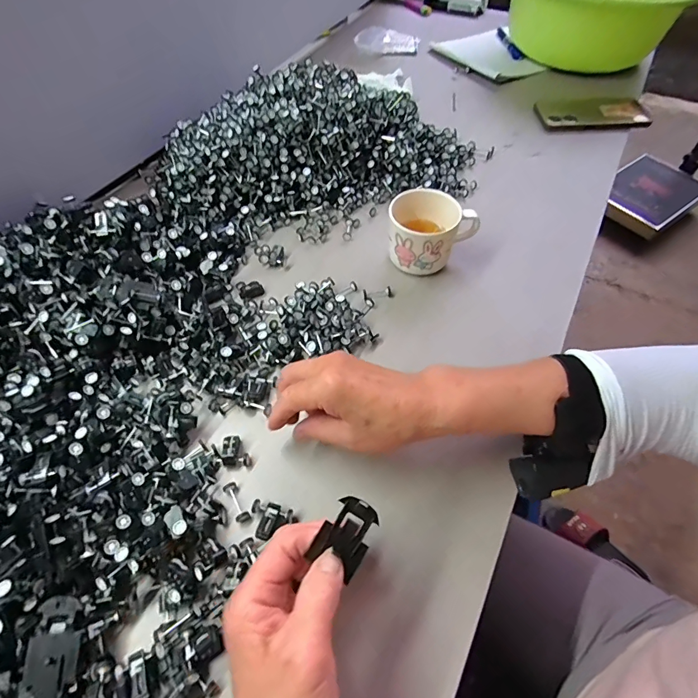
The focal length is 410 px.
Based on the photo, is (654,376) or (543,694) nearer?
(654,376)

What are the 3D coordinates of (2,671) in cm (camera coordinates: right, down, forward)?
(-21.4, 19.9, 25.5)

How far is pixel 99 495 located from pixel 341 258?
327mm

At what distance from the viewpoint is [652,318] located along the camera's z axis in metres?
1.339

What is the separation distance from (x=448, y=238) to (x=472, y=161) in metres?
0.221

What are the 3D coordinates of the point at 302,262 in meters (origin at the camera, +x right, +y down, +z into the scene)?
(-0.054, -0.100, 0.477)

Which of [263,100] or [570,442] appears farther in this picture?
[263,100]

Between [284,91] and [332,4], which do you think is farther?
[332,4]

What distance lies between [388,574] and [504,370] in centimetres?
17.5

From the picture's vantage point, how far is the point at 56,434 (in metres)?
0.326

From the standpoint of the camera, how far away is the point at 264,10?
1015 millimetres

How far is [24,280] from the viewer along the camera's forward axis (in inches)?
14.92

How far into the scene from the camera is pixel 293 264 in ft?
1.559

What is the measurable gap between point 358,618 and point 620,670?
0.671 feet

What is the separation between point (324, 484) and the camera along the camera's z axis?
13.21 inches

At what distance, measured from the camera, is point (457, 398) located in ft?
0.936

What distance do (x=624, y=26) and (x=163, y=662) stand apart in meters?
0.970

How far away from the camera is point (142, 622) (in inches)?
11.07

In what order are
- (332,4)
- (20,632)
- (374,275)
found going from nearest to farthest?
(20,632) < (374,275) < (332,4)

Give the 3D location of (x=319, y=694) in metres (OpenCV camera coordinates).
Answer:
(-0.014, 0.163, 0.194)

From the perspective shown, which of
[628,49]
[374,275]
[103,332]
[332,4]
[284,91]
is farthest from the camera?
[332,4]

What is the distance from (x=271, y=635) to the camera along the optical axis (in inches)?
8.35

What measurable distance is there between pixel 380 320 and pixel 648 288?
1.367 meters
